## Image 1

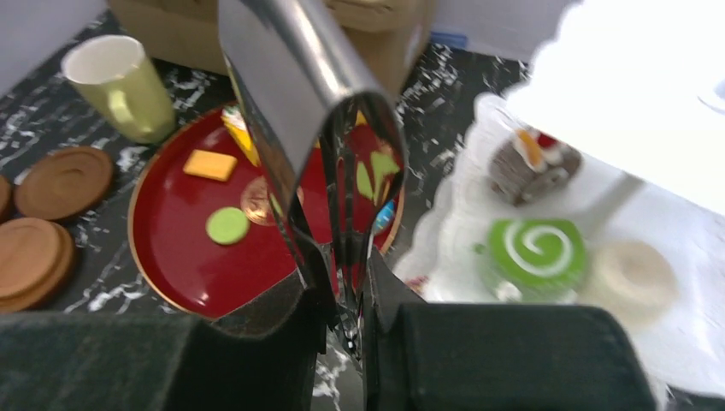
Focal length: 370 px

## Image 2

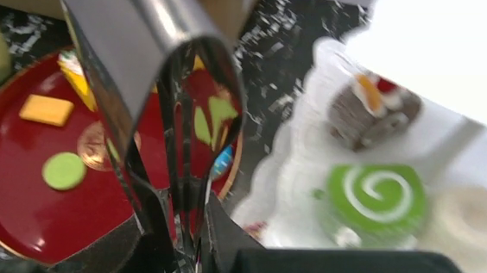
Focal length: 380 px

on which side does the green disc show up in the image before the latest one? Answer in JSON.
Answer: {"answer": "left"}
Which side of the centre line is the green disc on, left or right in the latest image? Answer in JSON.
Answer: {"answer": "left"}
